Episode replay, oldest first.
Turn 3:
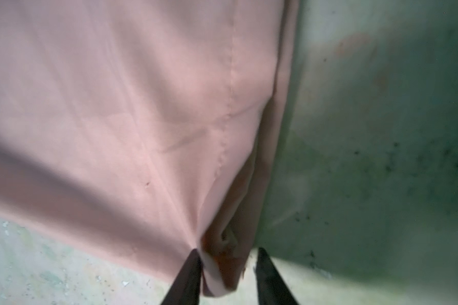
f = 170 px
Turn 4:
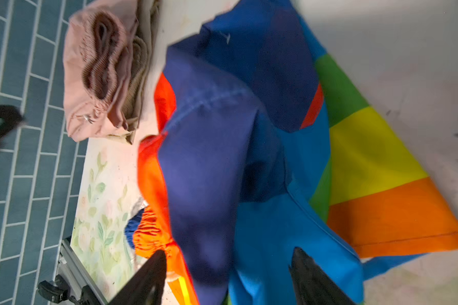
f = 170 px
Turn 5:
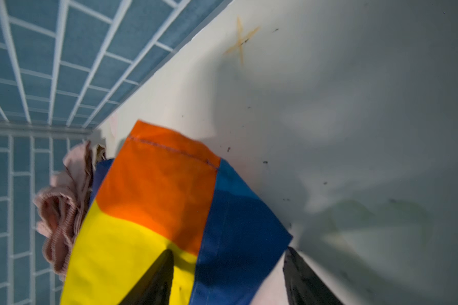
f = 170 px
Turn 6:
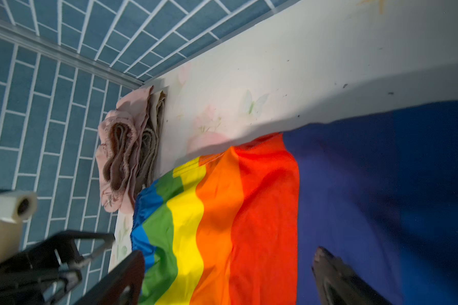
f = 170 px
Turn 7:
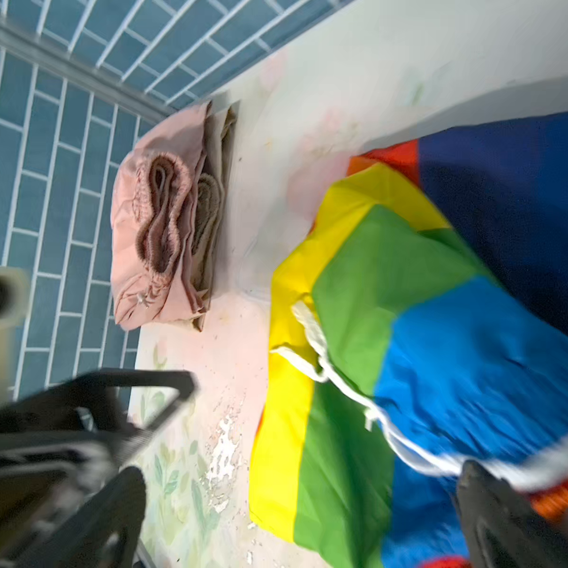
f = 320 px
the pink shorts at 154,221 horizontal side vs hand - Left
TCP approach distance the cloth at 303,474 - 6.6cm
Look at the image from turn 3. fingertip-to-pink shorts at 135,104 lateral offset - Left: 4.7cm
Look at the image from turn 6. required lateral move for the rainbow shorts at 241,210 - Right
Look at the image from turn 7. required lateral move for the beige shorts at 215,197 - Left
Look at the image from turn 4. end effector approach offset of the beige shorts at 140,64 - 34.7cm
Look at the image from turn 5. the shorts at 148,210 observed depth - 8.4cm
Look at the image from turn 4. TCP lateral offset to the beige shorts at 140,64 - Left: 17.4cm
